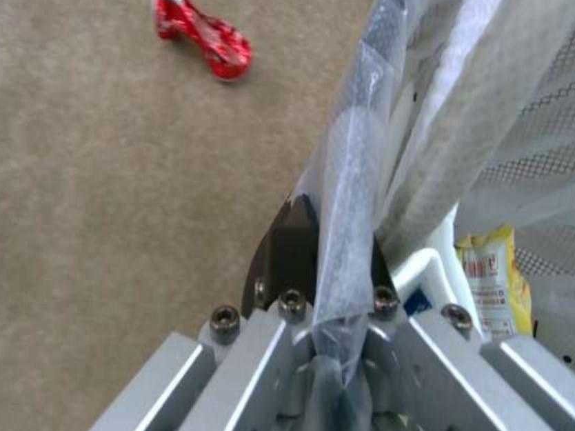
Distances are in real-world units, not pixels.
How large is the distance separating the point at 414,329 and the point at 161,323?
297mm

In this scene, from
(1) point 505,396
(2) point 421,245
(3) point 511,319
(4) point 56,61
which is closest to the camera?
(1) point 505,396

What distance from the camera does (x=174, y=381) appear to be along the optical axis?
0.240 ft

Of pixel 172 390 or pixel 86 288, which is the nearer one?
pixel 172 390

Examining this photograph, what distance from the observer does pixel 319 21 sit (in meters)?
0.500

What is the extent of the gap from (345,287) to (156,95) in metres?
0.375

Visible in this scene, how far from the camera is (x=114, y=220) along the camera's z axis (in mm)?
351

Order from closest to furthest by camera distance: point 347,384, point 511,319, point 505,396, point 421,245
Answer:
1. point 505,396
2. point 347,384
3. point 421,245
4. point 511,319

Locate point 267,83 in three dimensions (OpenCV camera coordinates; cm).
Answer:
(-2.6, -13.1, 44.8)

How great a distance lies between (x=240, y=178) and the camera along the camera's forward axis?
1.311ft

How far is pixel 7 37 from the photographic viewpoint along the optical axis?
1.242 feet

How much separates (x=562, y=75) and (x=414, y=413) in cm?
15.5

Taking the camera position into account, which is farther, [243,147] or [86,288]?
[243,147]

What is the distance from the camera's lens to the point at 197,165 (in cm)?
39.2

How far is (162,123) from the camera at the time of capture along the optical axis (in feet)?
1.302

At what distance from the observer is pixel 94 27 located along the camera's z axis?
411 mm

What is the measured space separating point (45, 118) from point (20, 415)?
0.742ft

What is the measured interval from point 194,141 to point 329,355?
341mm

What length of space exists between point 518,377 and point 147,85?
1.389 ft

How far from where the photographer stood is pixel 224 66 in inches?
16.24

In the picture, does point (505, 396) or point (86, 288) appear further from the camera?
point (86, 288)

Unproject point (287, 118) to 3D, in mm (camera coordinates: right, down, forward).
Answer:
(0, -94, 439)

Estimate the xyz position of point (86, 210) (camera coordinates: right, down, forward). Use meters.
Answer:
(-0.210, -0.004, 0.347)
